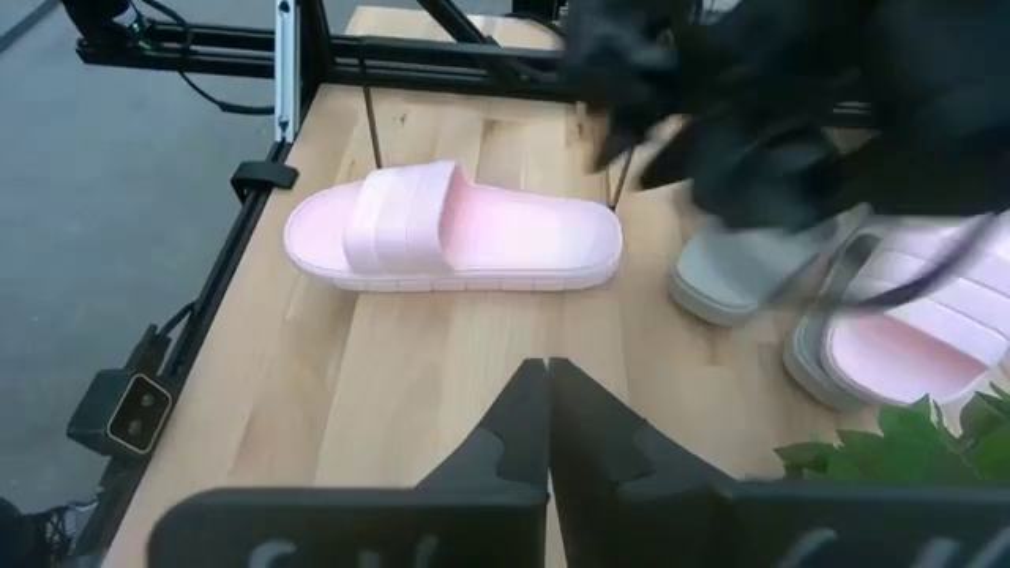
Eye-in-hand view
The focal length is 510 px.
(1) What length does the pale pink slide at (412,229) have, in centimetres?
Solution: 25.3 centimetres
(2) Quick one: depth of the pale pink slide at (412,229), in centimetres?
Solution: 34.7 centimetres
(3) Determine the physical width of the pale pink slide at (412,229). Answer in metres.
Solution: 0.093 metres
